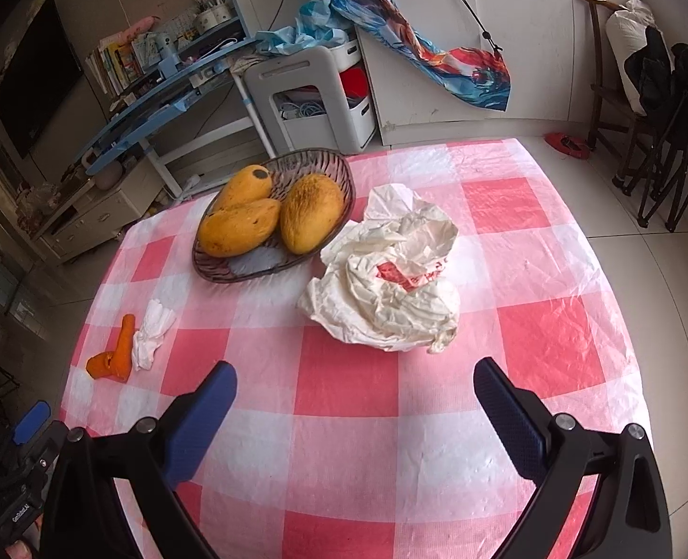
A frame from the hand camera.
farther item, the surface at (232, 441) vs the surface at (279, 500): surface at (232, 441)
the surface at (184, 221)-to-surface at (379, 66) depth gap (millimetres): 462
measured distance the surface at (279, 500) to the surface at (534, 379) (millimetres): 141
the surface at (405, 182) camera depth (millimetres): 219
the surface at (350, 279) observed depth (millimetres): 139
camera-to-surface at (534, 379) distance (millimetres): 114
